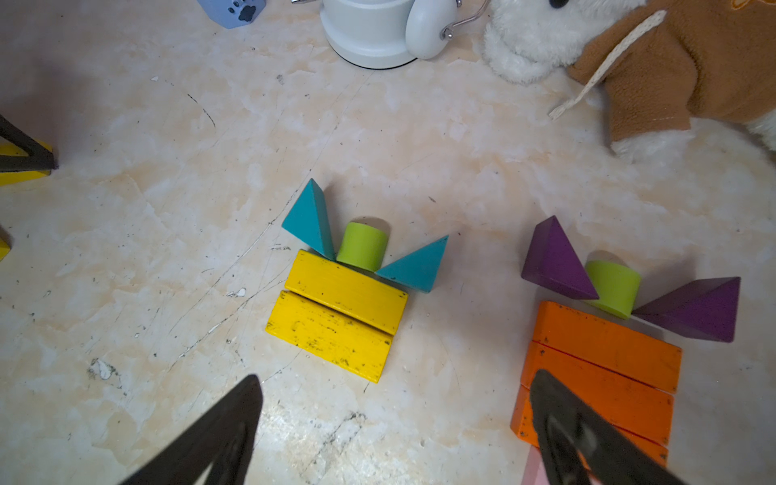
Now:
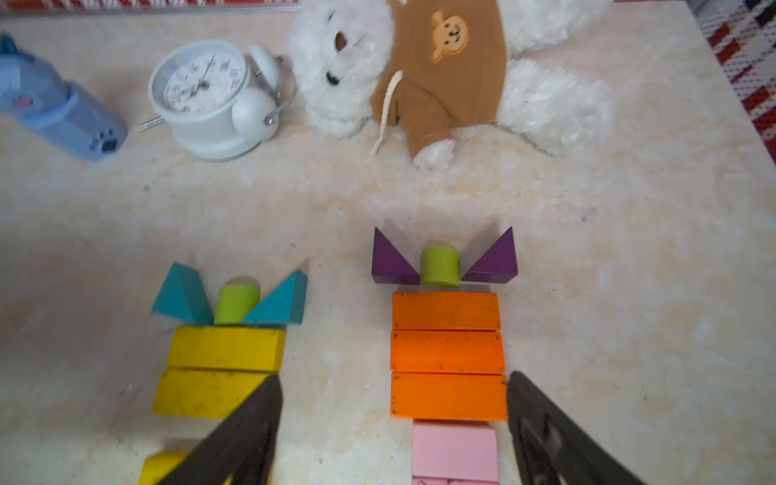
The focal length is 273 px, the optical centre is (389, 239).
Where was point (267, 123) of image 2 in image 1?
[443, 36]
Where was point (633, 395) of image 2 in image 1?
out of view
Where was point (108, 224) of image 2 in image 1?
[236, 108]
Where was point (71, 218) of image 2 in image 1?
[200, 88]
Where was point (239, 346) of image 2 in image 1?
[362, 296]
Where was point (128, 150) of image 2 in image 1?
[265, 24]
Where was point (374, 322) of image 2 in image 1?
[510, 323]
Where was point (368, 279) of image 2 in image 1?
[514, 270]
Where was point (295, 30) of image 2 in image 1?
out of view
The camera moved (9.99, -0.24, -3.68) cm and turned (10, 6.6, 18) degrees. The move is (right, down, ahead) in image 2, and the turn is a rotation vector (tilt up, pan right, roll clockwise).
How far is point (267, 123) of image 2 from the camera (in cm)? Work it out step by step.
In image 1: (443, 36)
Lens distortion: small, but non-square pixels can throw off triangulation
Estimated depth ≈ 28.1 cm
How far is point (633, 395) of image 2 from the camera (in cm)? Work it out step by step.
In image 1: out of view, so can't triangulate
Estimated depth ≈ 21.4 cm
